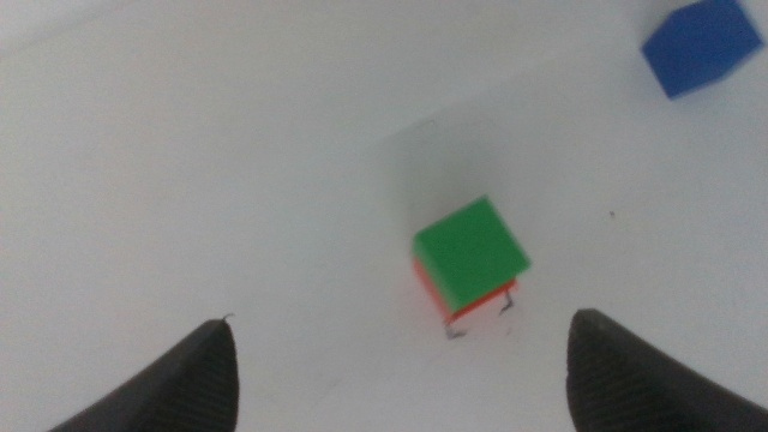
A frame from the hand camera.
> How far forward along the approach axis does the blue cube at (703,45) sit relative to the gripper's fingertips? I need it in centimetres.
30.5 centimetres.
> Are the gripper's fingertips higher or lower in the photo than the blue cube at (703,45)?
Lower.
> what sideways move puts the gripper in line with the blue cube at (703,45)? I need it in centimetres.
Right 22.5 centimetres.
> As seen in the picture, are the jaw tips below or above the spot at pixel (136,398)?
Above.
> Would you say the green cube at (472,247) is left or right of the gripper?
Right.
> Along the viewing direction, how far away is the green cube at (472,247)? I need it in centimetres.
30.6 centimetres.
